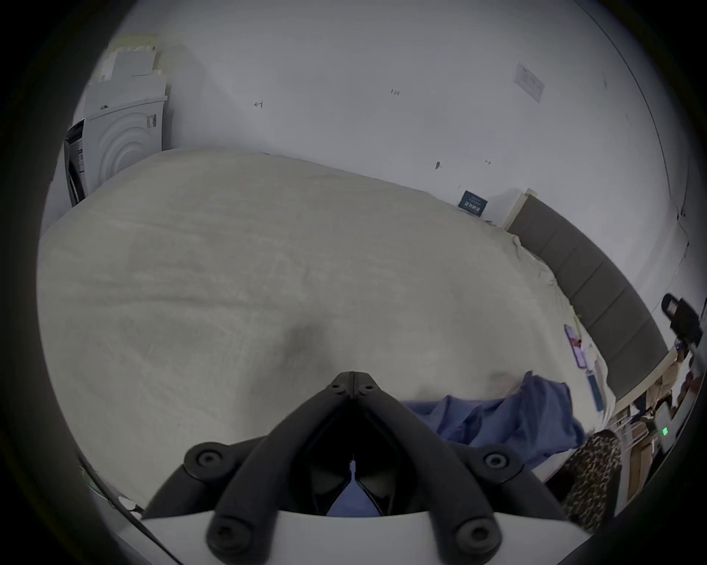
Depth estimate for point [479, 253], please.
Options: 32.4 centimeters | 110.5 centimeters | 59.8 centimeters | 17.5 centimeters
59.8 centimeters

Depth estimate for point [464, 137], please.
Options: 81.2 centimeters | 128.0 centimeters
81.2 centimeters

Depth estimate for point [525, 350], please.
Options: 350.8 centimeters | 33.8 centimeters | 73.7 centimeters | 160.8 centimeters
33.8 centimeters

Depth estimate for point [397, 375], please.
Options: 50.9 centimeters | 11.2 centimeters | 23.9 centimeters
23.9 centimeters

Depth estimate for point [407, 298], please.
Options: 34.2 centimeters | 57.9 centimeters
34.2 centimeters

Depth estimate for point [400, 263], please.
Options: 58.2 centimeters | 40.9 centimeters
40.9 centimeters

